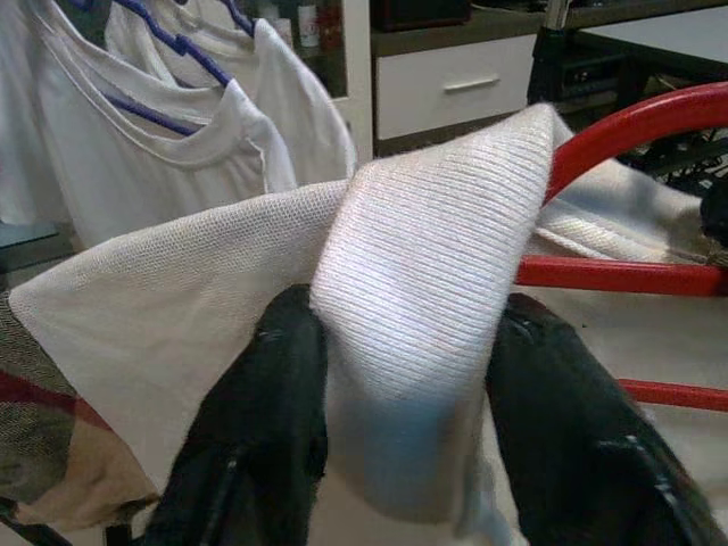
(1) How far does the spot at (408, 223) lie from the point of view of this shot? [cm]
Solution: 7.9 cm or so.
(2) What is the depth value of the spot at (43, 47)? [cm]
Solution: Its depth is about 34.7 cm.
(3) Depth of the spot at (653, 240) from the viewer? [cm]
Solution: 9.8 cm from the camera.
